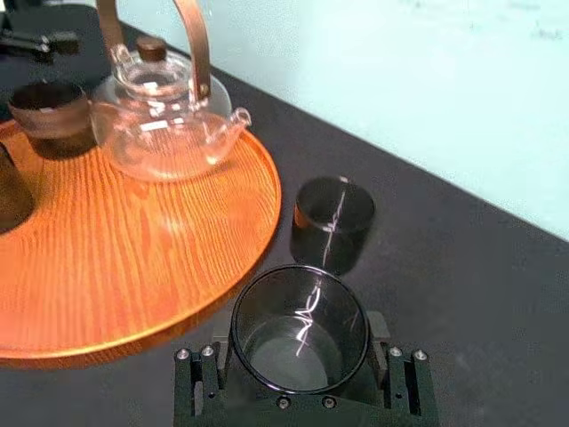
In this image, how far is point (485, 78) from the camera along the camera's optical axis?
0.34 meters

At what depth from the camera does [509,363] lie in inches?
10.13

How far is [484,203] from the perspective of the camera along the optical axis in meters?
0.39

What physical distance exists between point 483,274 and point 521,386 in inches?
3.89

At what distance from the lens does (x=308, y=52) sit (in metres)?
0.46

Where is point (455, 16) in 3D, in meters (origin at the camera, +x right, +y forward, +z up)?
(0.161, 0.331, 0.193)

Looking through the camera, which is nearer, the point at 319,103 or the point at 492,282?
the point at 492,282

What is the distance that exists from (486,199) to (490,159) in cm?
4.9

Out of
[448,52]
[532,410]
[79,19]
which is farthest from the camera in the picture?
[79,19]

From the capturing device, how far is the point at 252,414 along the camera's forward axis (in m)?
0.12

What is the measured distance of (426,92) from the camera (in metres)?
0.38

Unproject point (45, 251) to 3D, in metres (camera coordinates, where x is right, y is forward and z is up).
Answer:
(-0.201, 0.289, -0.027)

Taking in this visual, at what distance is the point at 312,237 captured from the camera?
10.75 inches

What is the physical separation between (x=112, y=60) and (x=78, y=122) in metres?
0.07

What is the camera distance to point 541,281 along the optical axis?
31.5cm

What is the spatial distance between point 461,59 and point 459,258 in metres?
0.20

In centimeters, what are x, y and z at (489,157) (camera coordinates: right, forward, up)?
(21.8, 37.3, 6.7)

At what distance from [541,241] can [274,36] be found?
413mm

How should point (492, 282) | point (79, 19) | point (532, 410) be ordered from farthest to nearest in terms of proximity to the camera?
point (79, 19)
point (492, 282)
point (532, 410)

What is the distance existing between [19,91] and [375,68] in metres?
0.39

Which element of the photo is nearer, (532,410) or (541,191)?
(532,410)

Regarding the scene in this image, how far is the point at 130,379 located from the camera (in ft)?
0.75

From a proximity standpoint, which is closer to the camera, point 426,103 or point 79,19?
point 426,103
